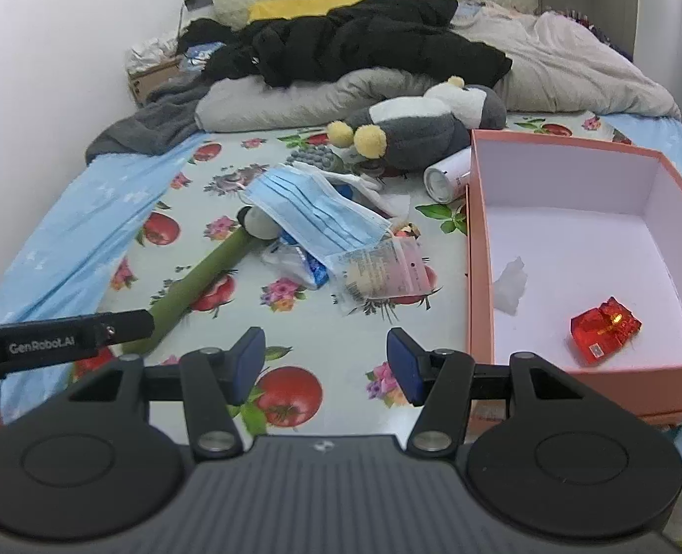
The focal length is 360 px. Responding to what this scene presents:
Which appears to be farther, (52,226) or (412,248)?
(52,226)

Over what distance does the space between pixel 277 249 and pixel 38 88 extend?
1.434 metres

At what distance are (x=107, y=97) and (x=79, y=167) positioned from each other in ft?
1.347

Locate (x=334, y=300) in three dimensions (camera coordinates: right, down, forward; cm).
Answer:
(-0.8, 2.8, 43.3)

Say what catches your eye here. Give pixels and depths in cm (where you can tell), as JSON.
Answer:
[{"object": "white can", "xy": [446, 177], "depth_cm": 48.6}, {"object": "white wad", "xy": [512, 286], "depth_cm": 39.5}, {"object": "red wrapped packet", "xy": [606, 329], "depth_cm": 32.3}, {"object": "blue face mask", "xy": [315, 209], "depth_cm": 45.6}, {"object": "open orange box", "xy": [478, 259]}, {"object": "grey penguin plush", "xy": [419, 130], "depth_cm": 49.0}]

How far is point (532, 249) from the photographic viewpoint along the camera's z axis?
1.426 feet

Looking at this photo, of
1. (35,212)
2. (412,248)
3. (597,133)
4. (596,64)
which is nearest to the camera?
(412,248)

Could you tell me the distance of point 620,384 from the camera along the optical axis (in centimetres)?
20.1

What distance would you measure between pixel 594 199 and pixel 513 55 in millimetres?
465

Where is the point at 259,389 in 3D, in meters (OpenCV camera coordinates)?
(-0.083, 0.117, 0.361)

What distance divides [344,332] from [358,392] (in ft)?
0.248

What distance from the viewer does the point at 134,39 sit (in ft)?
4.712

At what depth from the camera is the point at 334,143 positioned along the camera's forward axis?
0.589 meters

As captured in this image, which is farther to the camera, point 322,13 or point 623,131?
point 322,13

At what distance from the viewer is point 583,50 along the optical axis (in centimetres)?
80.9

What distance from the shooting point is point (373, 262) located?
430 millimetres

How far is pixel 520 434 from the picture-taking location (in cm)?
5.7

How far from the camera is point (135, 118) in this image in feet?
2.951
